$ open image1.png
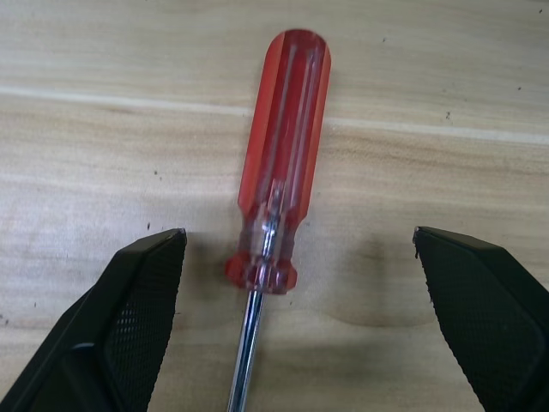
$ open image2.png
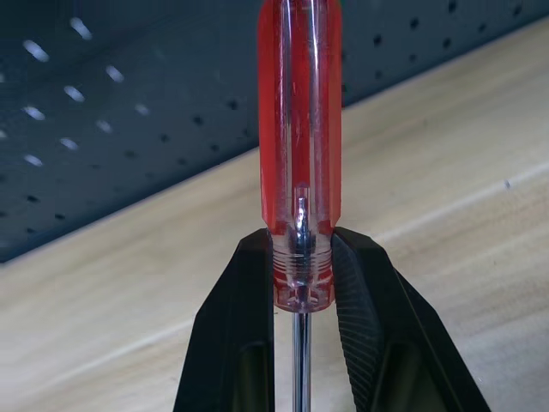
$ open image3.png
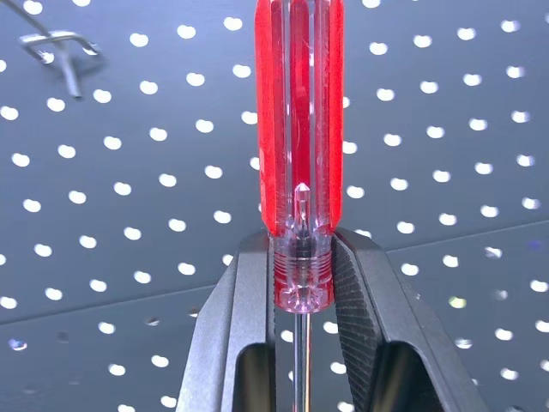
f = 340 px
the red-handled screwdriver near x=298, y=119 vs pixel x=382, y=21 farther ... pixel x=382, y=21
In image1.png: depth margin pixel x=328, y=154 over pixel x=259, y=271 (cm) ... 3
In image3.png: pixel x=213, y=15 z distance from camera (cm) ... 17
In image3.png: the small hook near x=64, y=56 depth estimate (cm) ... 17
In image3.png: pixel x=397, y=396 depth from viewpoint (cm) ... 6
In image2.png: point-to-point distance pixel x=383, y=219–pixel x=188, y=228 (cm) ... 13
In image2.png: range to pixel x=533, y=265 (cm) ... 15
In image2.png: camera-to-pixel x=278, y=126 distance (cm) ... 9
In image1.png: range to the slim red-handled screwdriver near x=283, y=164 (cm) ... 11
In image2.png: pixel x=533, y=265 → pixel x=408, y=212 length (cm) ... 6
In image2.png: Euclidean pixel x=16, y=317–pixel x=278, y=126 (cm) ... 26
